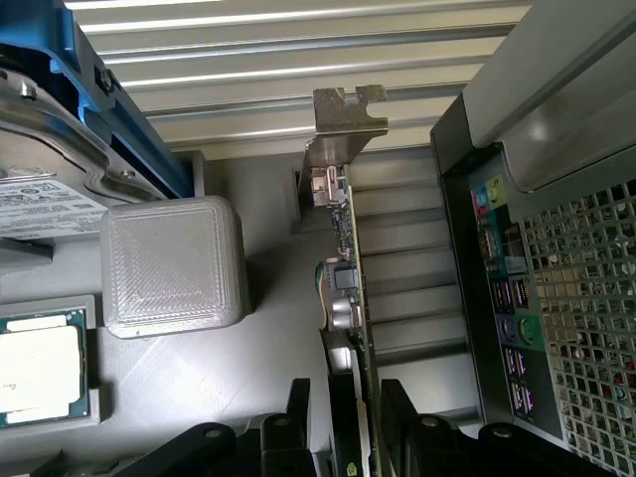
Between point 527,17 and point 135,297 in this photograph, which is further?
point 527,17

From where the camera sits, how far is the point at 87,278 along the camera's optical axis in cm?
21.2

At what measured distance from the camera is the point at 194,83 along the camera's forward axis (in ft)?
0.795

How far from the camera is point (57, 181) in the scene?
0.122 m

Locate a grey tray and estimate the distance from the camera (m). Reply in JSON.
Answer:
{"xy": [259, 328], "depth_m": 0.216}

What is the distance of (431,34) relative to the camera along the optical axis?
252 millimetres

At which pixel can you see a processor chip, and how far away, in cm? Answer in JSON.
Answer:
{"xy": [41, 373], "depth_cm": 19.0}

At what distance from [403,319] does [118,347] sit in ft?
0.517

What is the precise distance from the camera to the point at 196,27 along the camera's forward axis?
0.248 meters

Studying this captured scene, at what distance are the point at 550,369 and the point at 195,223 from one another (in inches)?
6.57

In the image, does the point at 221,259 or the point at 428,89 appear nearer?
the point at 221,259

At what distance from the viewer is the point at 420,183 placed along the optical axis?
0.237 m

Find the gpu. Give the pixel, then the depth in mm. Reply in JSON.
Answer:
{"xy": [354, 261], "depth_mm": 141}

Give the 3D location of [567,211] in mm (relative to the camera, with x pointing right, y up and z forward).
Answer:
(96, 12, 148)

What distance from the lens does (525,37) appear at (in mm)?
139

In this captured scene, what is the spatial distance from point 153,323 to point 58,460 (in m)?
0.178

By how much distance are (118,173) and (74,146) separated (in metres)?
0.024

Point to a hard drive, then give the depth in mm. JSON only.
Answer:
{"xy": [45, 205], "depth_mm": 143}

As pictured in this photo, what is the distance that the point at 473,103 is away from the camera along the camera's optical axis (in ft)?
0.594

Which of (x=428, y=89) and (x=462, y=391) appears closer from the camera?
(x=462, y=391)

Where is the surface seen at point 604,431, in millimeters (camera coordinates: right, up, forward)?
(107, -70, 144)

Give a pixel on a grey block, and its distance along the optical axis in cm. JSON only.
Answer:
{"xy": [174, 263], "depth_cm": 7.9}
